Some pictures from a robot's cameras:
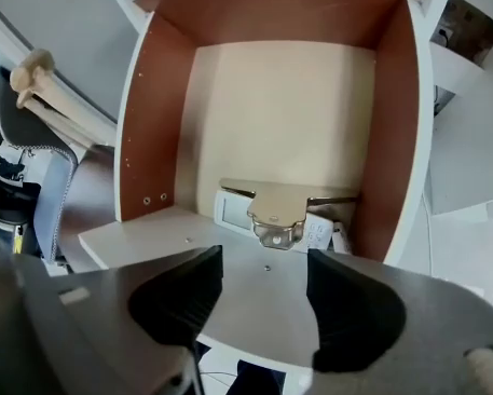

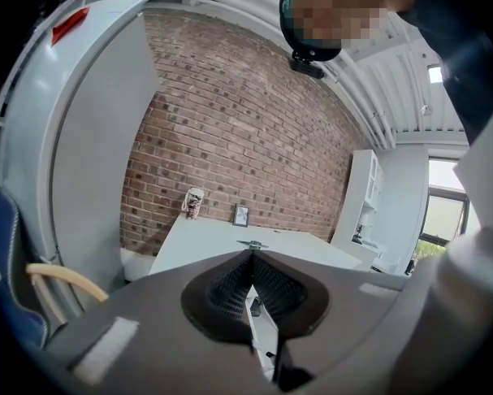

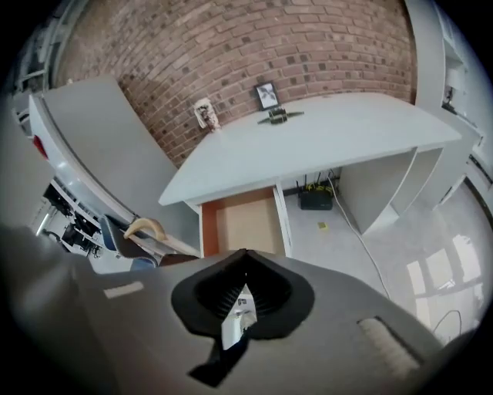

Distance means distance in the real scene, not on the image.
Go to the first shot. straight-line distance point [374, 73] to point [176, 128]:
0.283 m
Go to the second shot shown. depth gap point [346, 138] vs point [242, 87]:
0.509 m
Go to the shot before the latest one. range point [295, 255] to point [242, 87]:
1.150 m
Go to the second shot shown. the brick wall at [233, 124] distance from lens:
0.748 m
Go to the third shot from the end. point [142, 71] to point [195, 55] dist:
0.104 m
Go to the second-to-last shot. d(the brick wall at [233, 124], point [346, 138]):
1.464 m
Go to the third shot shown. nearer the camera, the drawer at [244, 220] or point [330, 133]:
point [330, 133]
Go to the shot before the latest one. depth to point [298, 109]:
0.898 m
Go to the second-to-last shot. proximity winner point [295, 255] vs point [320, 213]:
point [295, 255]
